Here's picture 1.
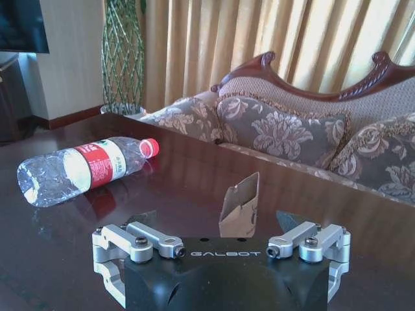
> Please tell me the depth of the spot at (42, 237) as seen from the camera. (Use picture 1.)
That's 285 millimetres.
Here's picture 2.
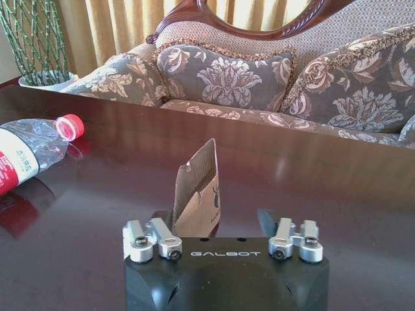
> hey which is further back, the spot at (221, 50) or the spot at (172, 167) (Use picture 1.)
Farther: the spot at (221, 50)
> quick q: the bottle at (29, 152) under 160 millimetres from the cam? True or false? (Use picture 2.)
False.
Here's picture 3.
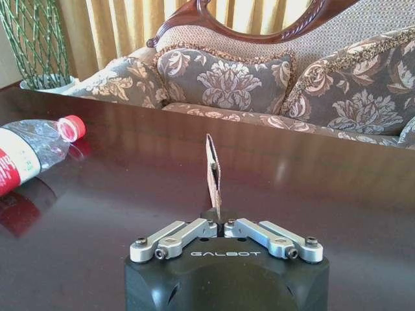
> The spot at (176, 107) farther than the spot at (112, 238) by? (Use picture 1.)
1217 millimetres behind.
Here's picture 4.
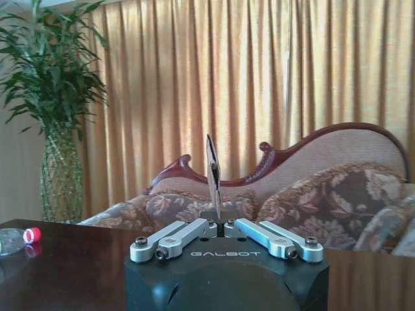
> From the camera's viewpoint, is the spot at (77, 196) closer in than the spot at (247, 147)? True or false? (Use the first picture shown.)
True.
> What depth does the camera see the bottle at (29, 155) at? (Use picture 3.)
Looks like 264 millimetres.
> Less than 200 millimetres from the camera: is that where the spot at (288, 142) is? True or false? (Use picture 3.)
False.
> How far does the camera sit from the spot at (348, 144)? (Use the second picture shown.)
I'd estimate 360 millimetres.
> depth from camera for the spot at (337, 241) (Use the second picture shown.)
Its depth is about 235 millimetres.
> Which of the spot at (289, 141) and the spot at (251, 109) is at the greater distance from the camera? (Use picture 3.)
The more distant is the spot at (251, 109).
